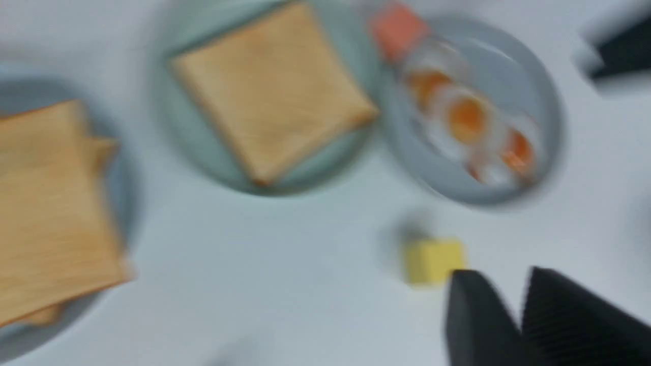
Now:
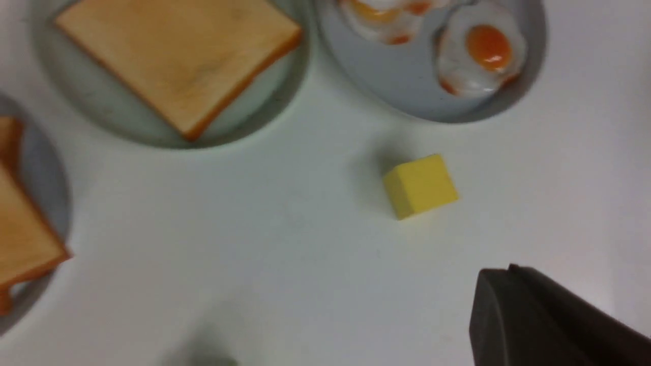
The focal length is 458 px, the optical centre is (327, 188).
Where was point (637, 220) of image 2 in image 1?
hidden
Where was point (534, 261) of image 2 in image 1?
hidden
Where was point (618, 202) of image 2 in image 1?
hidden
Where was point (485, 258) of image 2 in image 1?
hidden
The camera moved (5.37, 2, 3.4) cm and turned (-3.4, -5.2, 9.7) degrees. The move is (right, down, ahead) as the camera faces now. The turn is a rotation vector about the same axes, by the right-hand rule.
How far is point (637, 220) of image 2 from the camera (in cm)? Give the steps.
Match in image 1: hidden, so can't triangulate
Depth by eye: about 37.5 cm
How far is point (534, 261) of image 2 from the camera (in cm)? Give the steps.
Match in image 1: hidden, so can't triangulate
Depth by eye: about 35.2 cm
